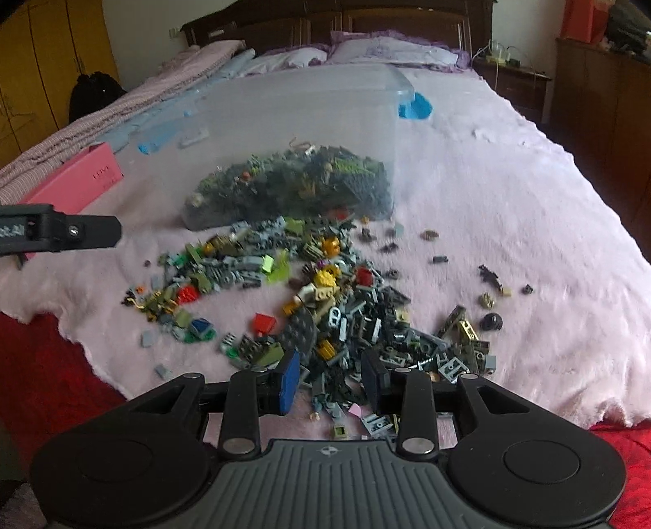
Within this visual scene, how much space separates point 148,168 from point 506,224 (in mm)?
647

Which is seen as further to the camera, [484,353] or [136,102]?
[136,102]

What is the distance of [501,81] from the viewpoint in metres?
1.23

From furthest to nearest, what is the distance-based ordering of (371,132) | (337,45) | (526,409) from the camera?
1. (337,45)
2. (371,132)
3. (526,409)

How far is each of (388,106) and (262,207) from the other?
0.537 feet

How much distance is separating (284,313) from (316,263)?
54 millimetres

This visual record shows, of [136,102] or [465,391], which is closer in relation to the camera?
[465,391]

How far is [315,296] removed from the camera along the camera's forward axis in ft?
0.72

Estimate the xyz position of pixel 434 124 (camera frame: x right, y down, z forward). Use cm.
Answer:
(21.7, -28.7, 54.4)

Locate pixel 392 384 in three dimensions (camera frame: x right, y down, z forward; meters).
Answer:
(0.022, 0.038, 0.092)

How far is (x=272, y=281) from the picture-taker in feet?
0.86

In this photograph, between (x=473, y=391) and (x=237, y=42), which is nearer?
(x=473, y=391)

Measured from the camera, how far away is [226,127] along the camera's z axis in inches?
9.57

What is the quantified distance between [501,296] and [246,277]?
0.22 m

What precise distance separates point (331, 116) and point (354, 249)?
0.397 feet

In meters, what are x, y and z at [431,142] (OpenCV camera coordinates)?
(0.174, -0.205, 0.461)

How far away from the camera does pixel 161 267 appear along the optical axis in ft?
0.97

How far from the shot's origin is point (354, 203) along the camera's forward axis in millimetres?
305

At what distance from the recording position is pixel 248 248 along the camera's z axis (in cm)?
29.0

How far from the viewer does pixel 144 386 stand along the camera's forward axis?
0.20m

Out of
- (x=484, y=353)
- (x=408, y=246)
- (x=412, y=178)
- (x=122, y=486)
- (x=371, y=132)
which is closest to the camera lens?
(x=122, y=486)

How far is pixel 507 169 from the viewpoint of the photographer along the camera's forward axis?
0.38m

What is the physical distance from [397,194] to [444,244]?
0.316 feet
